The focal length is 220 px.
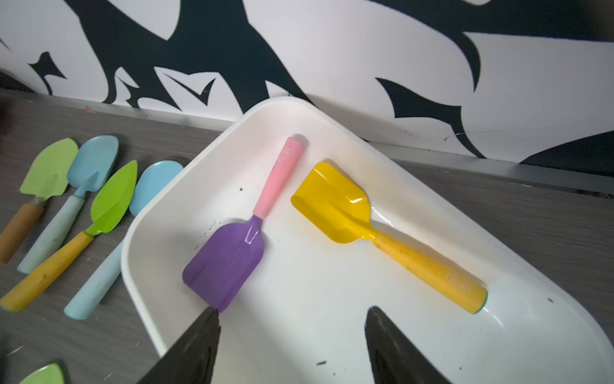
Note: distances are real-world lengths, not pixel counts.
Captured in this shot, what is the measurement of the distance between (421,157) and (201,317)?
0.299 metres

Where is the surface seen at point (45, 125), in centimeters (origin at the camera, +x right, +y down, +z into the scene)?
(-47.2, -12.0, 40.5)

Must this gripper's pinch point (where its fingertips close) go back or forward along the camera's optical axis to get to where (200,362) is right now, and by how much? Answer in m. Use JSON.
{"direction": "back", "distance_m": 0.020}

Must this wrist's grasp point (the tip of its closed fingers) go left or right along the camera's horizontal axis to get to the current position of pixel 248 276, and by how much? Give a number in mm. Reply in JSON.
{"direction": "left", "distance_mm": 54}

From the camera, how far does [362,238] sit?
0.805ft

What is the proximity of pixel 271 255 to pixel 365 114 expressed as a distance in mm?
200

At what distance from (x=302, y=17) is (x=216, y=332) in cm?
23.5

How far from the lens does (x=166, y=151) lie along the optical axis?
33.7 centimetres

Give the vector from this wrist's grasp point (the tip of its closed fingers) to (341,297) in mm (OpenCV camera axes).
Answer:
(48, 53, 134)

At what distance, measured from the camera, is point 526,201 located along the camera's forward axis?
0.790 feet

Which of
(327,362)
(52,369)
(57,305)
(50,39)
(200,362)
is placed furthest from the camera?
(50,39)

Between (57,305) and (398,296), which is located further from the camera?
(57,305)

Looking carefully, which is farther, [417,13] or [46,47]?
[46,47]

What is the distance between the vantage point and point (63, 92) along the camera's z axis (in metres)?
0.440

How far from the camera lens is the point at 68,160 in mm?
357

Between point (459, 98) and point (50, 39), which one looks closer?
point (459, 98)

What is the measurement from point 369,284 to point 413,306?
0.150ft

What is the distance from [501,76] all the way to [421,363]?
0.795 ft

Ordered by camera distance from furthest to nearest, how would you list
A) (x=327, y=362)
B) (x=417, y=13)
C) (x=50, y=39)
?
(x=50, y=39), (x=327, y=362), (x=417, y=13)

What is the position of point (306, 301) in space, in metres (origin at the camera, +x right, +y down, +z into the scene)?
(0.011, 0.109, 0.232)

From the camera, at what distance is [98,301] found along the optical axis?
0.826ft

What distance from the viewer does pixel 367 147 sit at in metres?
0.215

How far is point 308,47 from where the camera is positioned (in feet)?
0.723

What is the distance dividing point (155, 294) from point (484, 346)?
0.314m

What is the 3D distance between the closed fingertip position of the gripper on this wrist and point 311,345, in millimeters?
156

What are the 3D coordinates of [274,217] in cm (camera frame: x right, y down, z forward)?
(-2.7, 2.8, 26.8)

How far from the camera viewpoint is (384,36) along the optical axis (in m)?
0.192
